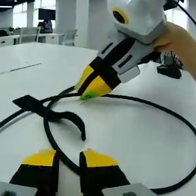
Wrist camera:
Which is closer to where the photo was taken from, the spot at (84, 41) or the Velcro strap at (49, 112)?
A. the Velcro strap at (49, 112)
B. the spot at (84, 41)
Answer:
A
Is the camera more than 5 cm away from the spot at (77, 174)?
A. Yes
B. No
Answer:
A
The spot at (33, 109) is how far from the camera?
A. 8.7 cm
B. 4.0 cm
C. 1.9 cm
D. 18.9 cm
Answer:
D
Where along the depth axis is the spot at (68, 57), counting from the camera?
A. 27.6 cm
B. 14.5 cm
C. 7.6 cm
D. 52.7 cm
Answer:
D
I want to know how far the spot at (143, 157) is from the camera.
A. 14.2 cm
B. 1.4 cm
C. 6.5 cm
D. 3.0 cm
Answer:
A
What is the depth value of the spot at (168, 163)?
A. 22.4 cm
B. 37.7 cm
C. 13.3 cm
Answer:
C
